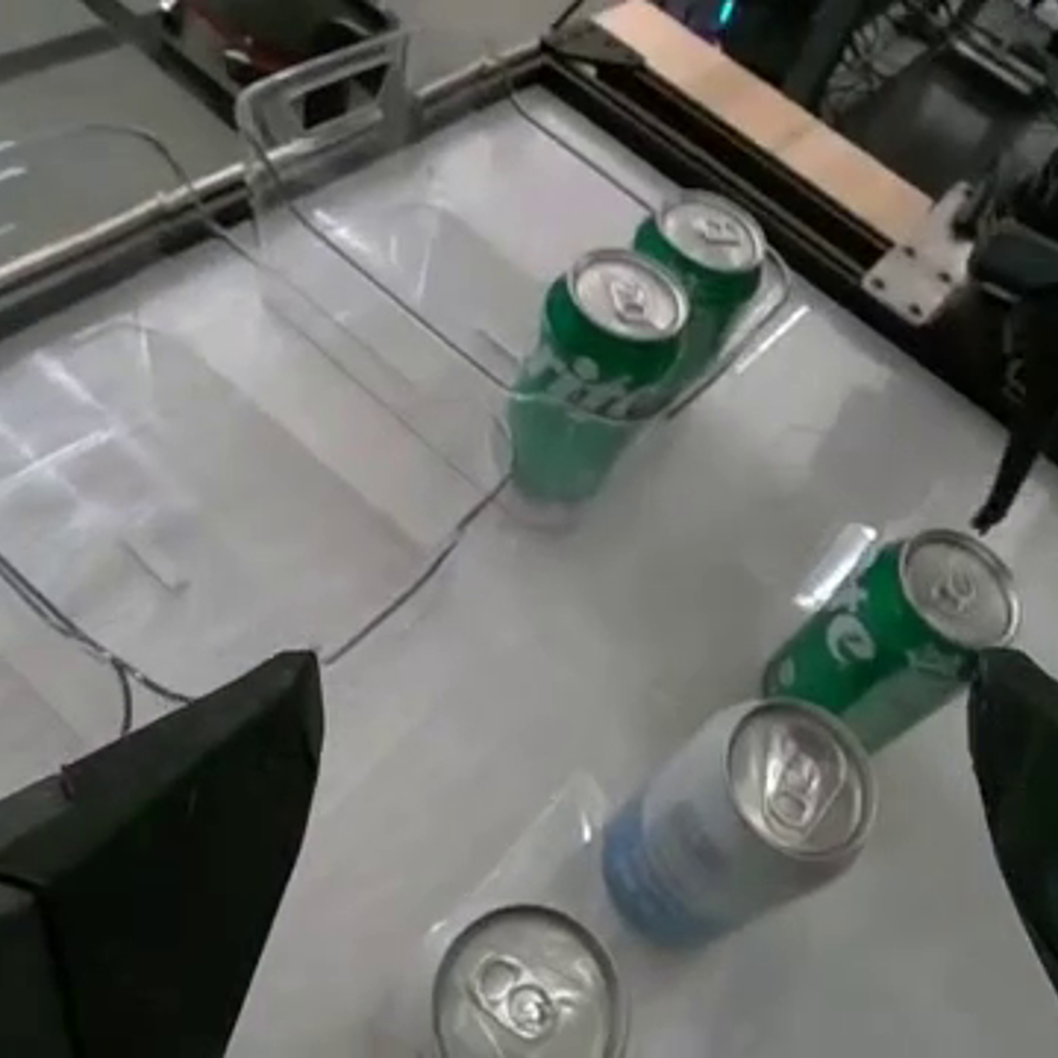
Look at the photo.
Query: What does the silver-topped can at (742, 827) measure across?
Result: 61 millimetres
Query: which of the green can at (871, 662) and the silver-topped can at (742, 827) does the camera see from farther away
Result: the green can
